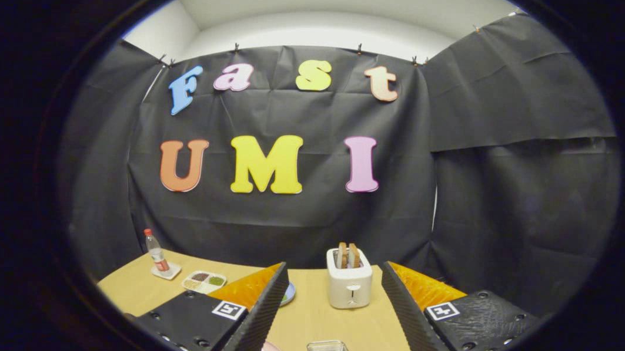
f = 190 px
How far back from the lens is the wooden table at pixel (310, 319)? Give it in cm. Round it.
38 cm.
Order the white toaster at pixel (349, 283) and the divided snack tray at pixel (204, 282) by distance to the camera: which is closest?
The white toaster.
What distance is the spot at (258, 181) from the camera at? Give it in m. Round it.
0.87 m.
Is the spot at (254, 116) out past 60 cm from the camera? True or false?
True.
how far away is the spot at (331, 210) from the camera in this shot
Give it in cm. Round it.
85 cm.
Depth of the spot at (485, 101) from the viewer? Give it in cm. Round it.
43 cm.
